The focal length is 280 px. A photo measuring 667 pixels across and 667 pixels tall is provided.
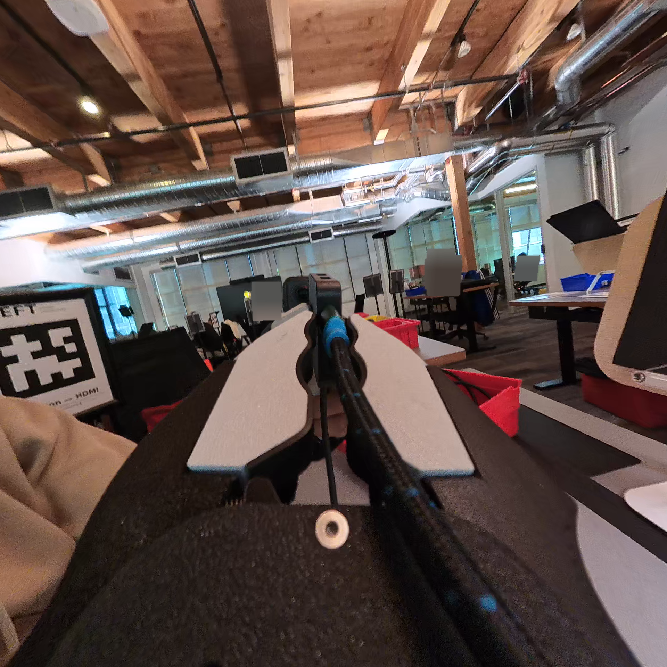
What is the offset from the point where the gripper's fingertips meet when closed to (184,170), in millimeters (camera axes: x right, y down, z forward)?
(-2130, -2337, 3872)

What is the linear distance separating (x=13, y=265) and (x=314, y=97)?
5338 mm

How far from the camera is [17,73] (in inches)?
94.46

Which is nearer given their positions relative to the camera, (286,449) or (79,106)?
(286,449)

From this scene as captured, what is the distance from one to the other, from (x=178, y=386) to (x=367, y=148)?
3.762 m

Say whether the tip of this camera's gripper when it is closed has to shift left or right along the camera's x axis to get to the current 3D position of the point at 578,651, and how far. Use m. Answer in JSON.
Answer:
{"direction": "right", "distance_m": 0.034}

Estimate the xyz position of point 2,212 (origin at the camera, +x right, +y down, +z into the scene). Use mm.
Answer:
(-3624, -1326, 3065)

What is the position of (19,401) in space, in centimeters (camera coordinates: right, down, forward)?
(-37.8, 8.2, 33.8)

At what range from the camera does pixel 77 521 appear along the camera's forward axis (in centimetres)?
32.7

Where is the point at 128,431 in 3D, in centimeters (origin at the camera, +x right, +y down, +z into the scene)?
(-69.9, 33.3, 95.3)

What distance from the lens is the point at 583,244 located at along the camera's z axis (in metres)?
1.710

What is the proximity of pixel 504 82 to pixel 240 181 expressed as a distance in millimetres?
3304

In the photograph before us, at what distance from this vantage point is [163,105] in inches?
104.66

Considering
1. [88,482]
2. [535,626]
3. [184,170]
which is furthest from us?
[184,170]

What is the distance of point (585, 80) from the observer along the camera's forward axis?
336.4 cm

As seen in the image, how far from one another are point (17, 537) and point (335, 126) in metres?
4.953

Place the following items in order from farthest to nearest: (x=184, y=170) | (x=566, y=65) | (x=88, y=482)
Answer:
(x=184, y=170), (x=566, y=65), (x=88, y=482)

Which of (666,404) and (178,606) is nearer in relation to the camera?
(178,606)

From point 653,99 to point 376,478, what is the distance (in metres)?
5.800

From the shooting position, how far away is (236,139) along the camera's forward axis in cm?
387.0

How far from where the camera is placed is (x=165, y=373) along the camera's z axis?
1163mm

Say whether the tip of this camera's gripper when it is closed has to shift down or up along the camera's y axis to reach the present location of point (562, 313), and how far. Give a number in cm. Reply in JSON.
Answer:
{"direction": "up", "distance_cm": 12.5}

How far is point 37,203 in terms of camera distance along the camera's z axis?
3114 mm

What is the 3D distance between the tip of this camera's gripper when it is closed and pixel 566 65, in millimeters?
4345

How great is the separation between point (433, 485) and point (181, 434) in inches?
2.38

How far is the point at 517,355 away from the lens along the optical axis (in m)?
3.096

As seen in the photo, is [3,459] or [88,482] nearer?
[3,459]
